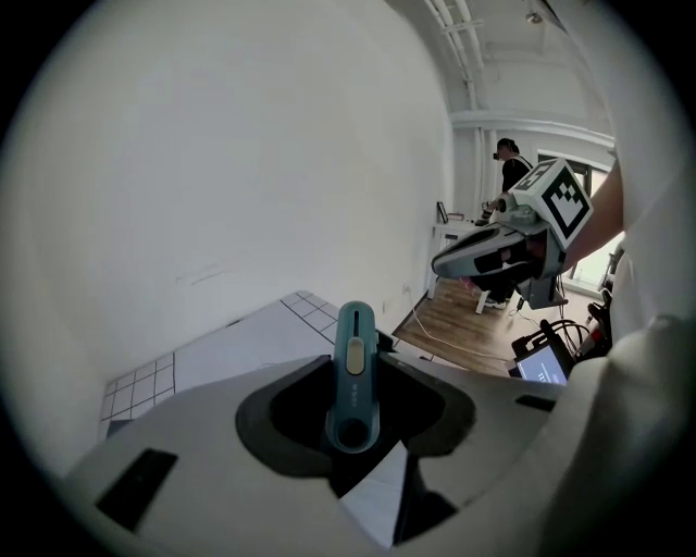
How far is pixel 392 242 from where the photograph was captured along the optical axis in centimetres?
81.6

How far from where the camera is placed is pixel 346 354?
0.330ft

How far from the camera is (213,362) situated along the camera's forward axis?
237mm

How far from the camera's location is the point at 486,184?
61.03 inches

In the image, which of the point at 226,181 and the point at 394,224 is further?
the point at 394,224

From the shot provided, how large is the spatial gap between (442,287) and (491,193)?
1.408m

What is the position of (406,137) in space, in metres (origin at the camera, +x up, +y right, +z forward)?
(0.756, 0.308, 0.708)

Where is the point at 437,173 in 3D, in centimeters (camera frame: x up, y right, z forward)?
(88.2, 75.3, 116.9)

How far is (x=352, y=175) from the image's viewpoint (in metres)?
0.518

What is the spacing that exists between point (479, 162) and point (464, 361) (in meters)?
2.258

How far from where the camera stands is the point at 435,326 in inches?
47.88

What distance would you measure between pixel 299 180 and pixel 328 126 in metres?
0.211

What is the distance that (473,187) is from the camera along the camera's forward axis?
1.669m

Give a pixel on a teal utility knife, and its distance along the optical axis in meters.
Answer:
(356, 358), 0.098 meters

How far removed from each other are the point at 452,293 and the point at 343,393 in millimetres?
1872

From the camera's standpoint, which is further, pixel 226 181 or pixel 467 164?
pixel 467 164

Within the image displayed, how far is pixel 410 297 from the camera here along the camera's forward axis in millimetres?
1230

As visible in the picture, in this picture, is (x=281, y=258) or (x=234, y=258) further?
(x=281, y=258)
